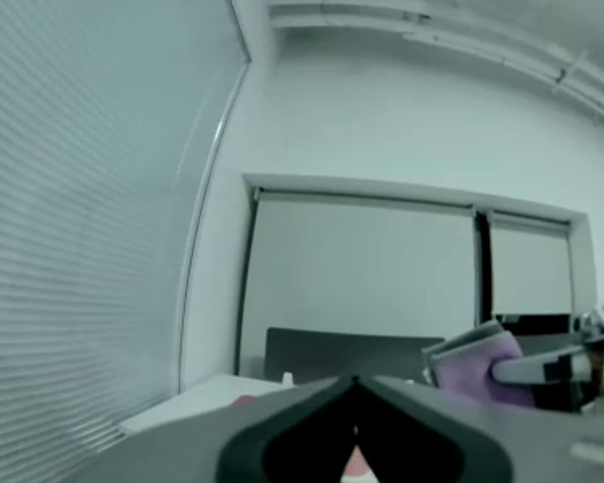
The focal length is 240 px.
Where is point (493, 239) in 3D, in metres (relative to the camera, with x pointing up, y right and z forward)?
(0.031, 1.189, 1.238)

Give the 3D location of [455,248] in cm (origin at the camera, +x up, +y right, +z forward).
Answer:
(-3.3, 88.1, 123.4)

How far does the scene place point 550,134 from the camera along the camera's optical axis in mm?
1158

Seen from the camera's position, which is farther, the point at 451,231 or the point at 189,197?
the point at 451,231

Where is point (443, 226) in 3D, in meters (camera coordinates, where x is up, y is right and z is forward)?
(0.101, 0.832, 1.284)

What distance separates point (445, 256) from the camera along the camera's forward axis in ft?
4.042

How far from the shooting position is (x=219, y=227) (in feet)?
3.963

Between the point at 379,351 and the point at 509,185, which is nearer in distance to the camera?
the point at 379,351

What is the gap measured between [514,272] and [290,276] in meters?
1.383

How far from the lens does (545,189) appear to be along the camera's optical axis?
41.68 inches

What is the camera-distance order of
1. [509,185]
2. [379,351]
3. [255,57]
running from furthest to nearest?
[255,57] → [509,185] → [379,351]

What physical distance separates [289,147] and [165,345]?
1.191m

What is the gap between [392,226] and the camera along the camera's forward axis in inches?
52.66

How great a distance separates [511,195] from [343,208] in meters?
1.008

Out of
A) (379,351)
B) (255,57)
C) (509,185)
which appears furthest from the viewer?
(255,57)

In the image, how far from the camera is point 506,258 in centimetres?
118.8

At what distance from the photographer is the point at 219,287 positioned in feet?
3.986

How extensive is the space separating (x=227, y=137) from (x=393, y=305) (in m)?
1.243

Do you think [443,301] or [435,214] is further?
[435,214]

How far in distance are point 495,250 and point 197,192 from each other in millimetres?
1677

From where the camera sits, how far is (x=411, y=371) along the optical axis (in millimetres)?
919

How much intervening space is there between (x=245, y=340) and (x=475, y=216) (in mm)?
1572

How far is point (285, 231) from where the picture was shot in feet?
4.713
